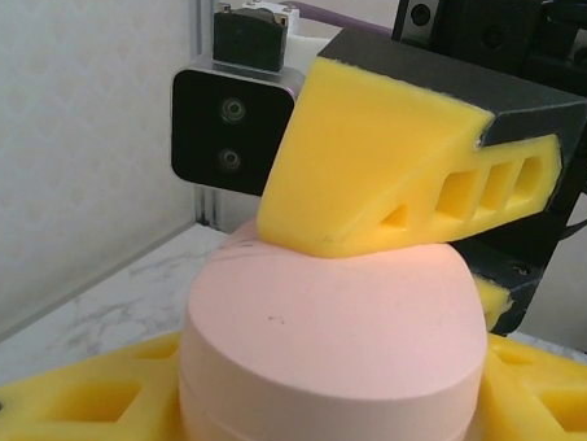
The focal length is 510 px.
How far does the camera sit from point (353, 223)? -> 7.6 centimeters
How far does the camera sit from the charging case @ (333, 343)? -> 6.3 centimeters
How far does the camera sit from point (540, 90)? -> 9.6 centimeters
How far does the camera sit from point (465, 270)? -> 8.0 centimeters
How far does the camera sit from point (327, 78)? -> 8.6 centimeters
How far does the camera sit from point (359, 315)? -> 6.7 centimeters
